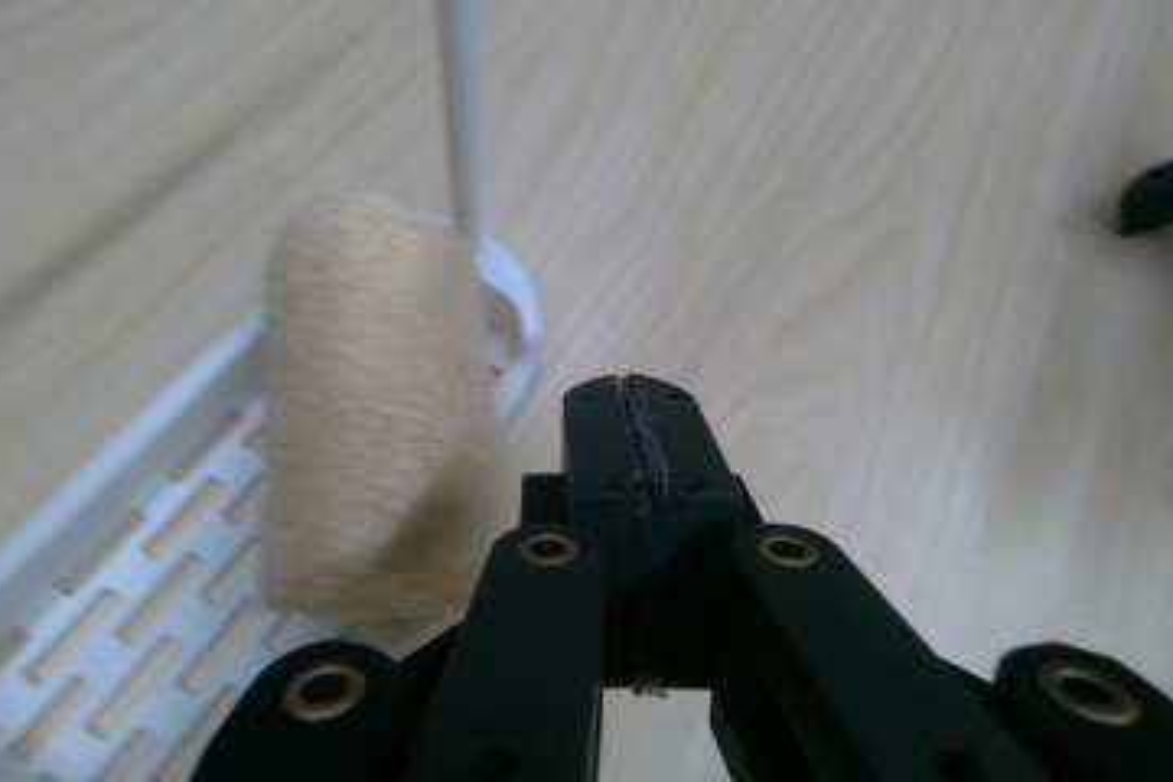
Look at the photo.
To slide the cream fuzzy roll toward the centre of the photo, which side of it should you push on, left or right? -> left
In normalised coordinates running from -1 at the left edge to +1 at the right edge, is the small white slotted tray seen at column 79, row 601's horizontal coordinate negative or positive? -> negative
